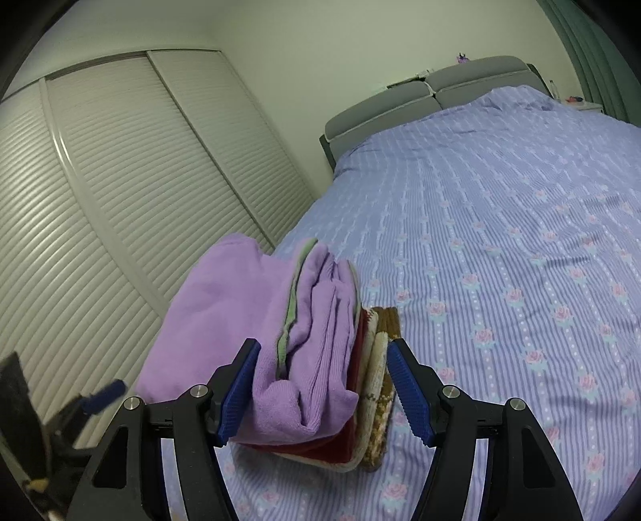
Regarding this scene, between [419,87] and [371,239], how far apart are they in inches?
61.32

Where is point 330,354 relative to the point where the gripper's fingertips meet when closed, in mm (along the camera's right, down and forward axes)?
(3, 6, 2)

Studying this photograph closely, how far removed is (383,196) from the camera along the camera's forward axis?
0.676 meters

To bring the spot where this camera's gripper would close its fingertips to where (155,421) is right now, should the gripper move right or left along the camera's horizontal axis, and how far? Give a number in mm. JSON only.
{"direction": "left", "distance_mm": 59}

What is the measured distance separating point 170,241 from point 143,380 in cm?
111.4

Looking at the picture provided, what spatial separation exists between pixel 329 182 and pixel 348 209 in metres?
1.533

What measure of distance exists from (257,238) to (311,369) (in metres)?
1.526

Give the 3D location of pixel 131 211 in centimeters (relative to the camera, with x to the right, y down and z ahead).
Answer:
(-88.9, -30.0, 86.9)

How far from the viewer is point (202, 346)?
5.73 inches

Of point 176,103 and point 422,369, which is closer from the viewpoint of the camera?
point 422,369

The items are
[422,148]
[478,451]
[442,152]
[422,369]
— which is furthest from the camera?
[422,148]

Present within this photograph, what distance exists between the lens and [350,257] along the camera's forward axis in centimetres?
50.1

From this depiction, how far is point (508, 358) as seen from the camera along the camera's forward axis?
0.596ft

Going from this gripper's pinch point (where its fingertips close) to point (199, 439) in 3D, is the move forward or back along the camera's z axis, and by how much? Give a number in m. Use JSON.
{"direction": "back", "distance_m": 0.077}

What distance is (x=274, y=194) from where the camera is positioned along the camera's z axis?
5.825 feet

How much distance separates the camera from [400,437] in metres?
0.198

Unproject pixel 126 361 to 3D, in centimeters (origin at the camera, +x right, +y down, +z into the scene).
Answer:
(-77.9, 33.9, 71.0)

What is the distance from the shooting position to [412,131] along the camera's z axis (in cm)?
113.9

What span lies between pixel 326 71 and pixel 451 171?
170.3 cm

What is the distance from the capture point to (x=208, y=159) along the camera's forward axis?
4.308 feet

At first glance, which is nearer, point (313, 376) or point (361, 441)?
point (313, 376)

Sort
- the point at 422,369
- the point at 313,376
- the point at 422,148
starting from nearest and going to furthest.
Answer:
the point at 422,369, the point at 313,376, the point at 422,148

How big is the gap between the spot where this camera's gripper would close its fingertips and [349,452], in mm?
106

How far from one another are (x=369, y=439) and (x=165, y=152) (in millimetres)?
1535

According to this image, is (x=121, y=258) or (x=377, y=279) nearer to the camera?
(x=377, y=279)

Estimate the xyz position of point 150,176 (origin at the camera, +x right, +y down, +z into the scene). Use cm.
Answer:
(-89.3, -51.8, 97.3)

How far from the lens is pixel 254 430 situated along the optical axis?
0.100 m
